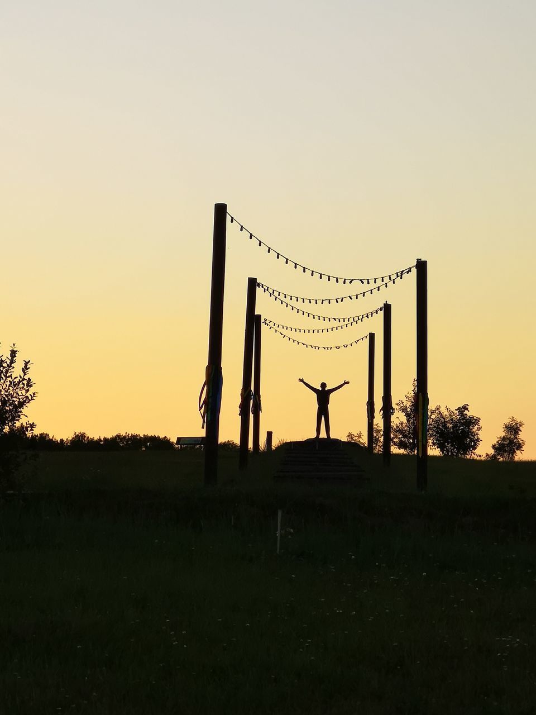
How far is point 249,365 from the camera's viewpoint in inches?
1529

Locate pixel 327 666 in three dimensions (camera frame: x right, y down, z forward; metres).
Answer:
(0.54, 2.81, 9.34)

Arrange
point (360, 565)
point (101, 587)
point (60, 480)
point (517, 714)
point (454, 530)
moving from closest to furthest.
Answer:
point (517, 714) → point (101, 587) → point (360, 565) → point (454, 530) → point (60, 480)

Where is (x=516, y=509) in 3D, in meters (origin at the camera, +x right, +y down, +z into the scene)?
(5.65, 3.46, 23.33)

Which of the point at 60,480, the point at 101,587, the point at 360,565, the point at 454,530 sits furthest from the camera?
the point at 60,480

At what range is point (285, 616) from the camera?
1165 centimetres

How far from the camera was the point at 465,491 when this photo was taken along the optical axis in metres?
27.3

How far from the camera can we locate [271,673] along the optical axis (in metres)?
9.18

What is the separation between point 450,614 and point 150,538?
691 centimetres

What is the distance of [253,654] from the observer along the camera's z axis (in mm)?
9805

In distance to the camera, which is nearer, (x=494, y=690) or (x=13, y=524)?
(x=494, y=690)

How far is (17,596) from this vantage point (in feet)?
40.3

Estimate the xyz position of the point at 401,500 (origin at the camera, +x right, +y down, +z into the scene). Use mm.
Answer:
(3069, 3288, 23609)

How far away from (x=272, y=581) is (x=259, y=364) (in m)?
33.3

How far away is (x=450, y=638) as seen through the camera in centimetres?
1059

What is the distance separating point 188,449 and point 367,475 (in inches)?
786

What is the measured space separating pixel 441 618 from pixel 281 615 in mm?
1857

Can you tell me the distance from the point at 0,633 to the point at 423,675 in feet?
14.3

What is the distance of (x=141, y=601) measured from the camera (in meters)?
12.1

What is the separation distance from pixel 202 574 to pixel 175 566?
796 millimetres

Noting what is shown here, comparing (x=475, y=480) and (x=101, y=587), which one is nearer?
(x=101, y=587)

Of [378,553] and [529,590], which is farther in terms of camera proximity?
[378,553]

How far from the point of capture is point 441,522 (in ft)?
71.8
